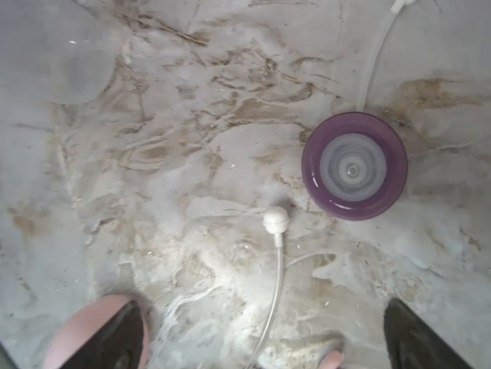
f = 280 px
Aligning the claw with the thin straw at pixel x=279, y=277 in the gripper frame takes 0.01 m to the right and 0.08 m down.
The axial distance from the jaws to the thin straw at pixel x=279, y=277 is 0.08 m.
